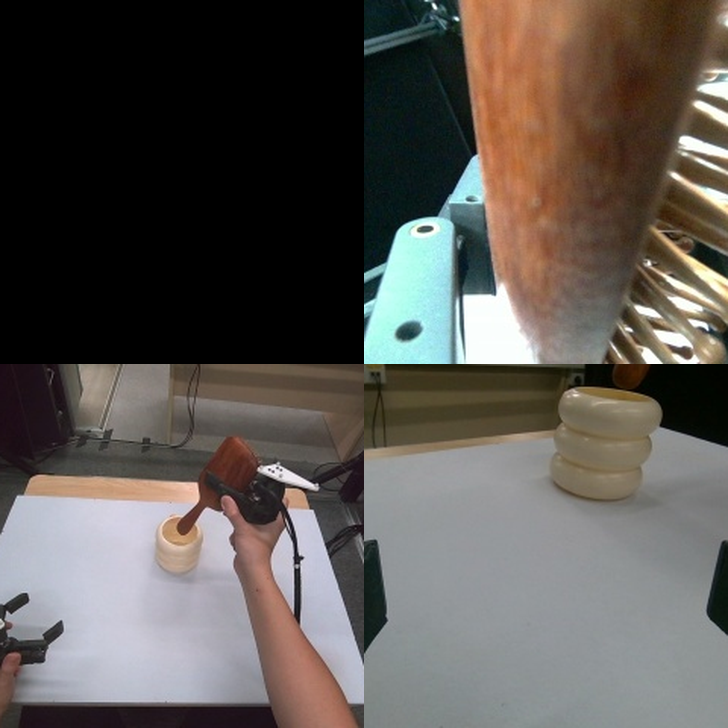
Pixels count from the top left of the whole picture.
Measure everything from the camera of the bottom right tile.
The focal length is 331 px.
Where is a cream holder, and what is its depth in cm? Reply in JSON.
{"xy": [606, 445], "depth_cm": 31.9}
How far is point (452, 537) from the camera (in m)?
0.27
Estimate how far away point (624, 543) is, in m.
0.29
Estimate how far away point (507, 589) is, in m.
0.23
